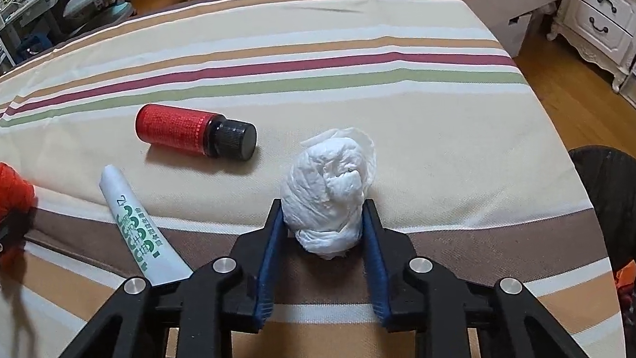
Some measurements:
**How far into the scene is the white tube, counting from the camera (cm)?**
10.9 centimeters

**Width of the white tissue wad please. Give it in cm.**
3.0 centimeters

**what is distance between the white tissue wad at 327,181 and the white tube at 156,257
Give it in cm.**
8.4 centimeters

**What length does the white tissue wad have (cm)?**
4.8 centimeters

